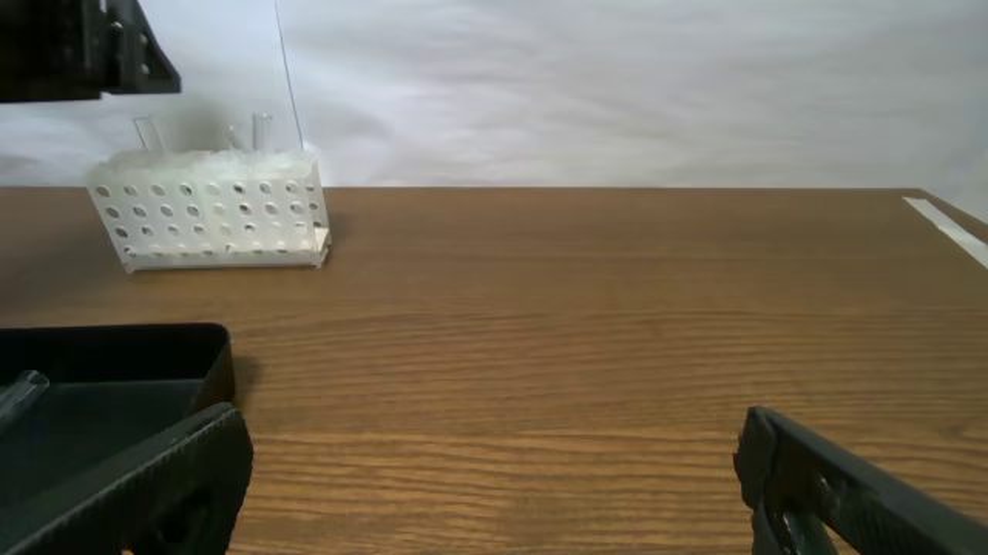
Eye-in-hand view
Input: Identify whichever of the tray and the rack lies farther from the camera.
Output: The rack.
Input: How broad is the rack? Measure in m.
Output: My estimate is 0.10 m.
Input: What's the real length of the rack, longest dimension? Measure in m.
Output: I'd say 0.19 m.
